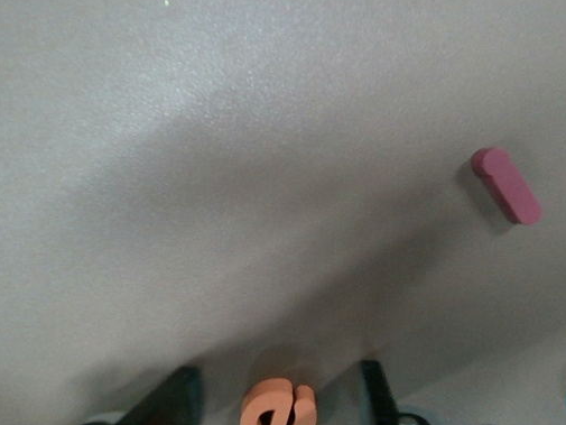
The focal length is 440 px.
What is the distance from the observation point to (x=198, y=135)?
0.435 ft

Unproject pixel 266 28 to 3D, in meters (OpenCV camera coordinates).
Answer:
(-0.005, -0.054, 0.128)

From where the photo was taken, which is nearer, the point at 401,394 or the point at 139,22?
the point at 139,22

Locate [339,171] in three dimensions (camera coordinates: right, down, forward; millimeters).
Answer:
(18, -13, 136)

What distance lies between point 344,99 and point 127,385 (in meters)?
0.116

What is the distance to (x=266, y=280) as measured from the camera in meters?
0.141

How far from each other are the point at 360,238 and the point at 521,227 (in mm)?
55

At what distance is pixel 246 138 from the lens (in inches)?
5.25

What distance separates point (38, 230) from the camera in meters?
0.136

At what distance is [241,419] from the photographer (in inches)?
5.63

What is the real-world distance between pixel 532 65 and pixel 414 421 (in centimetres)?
11.2

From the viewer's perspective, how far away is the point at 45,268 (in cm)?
13.8

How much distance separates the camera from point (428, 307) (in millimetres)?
144

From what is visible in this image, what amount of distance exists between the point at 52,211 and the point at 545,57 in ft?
0.525

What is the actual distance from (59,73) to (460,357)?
6.16 inches

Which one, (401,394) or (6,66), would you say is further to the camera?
(401,394)

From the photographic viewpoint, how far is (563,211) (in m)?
0.140

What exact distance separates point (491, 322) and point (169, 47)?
5.38 inches

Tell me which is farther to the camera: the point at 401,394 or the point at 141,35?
the point at 401,394

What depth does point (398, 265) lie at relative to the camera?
0.141 m

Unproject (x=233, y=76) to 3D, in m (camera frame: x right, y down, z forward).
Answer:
(-0.015, -0.040, 0.130)
